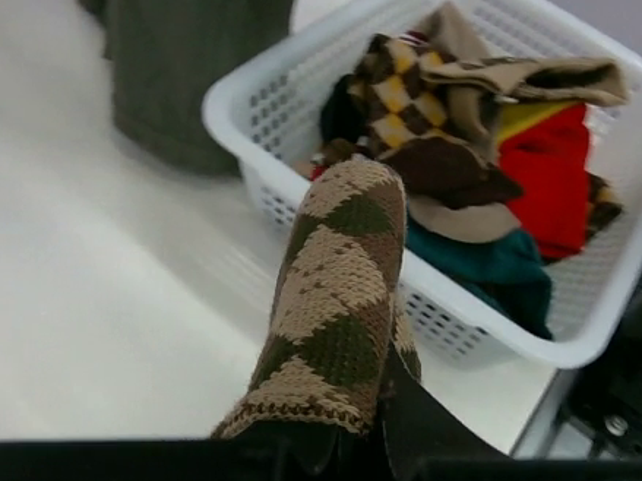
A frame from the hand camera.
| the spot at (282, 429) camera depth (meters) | 0.083 |
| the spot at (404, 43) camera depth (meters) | 0.406 |
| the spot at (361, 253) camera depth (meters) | 0.109 |
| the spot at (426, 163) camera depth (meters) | 0.370 |
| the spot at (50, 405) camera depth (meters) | 0.317 |
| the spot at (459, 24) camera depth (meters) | 0.493 |
